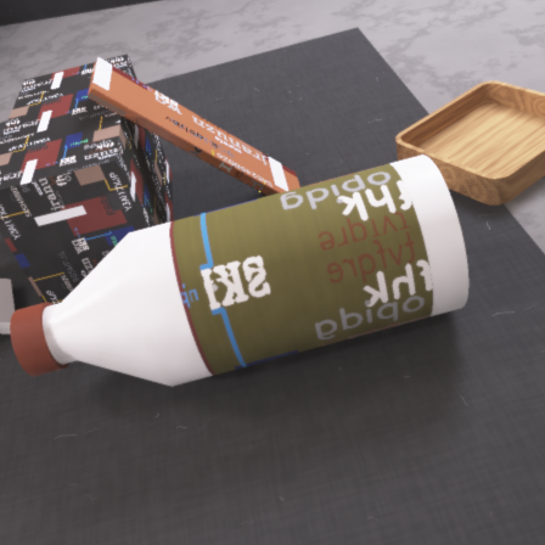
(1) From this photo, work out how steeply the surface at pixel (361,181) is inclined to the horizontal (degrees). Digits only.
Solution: 6
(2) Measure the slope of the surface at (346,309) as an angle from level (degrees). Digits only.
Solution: 86
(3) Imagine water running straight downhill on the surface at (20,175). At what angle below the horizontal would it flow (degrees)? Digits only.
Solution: 0
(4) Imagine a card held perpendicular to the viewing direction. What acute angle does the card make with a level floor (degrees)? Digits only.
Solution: 51
